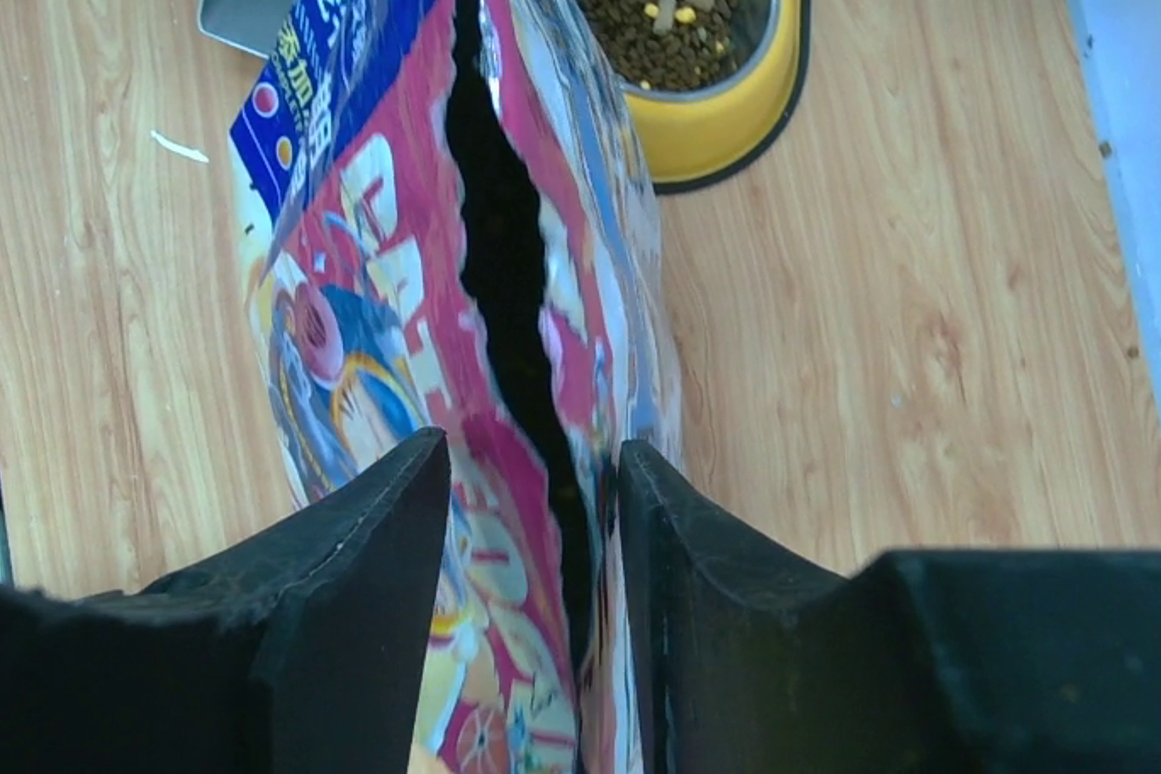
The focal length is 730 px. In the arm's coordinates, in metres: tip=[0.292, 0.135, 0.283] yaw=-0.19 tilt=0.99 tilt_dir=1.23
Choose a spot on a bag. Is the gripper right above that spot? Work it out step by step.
Bag: pixel (357, 299)
Going straight down, the gripper lands at: (530, 450)
Offset right in the picture ≈ -0.038 m
Offset up in the picture ≈ 0.039 m
Picture right, in the arm's axes = (cos(yaw), sin(yaw)) = (cos(-0.19), sin(-0.19)) = (0.982, -0.189)
Picture up, in the arm's axes = (-sin(yaw), cos(yaw)) = (0.189, 0.982)
Move = offset right × picture right + offset up × picture up = -0.038 × (0.982, -0.189) + 0.039 × (0.189, 0.982) = (-0.030, 0.045) m
Target = tip + move = (0.292, 0.135) + (-0.030, 0.045) = (0.262, 0.180) m
Length of the move = √((-0.030)² + 0.045²) = 0.054 m
Lined up (within 0.02 m)? 0.054 ≥ 0.02, so no
